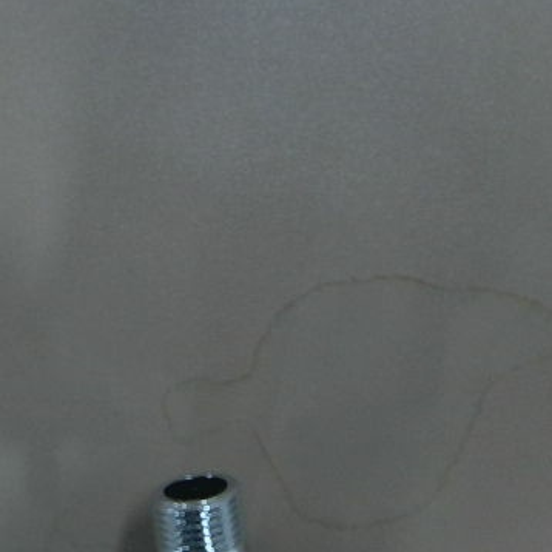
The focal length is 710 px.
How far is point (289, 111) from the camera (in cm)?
18.8
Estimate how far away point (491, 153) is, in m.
0.189
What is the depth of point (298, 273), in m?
0.189
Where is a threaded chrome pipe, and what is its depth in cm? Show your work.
Location: (198, 509)
Edge pixels: (158, 546), (242, 535)
Span in pixels = √((242 − 158)² + (546 − 535)²) = 85 px
Physical span ≈ 1.9 cm
Distance from the camera = focal length × physical span ÷ span in pixels = 710 × 1.9 ÷ 85 = 15.9 cm
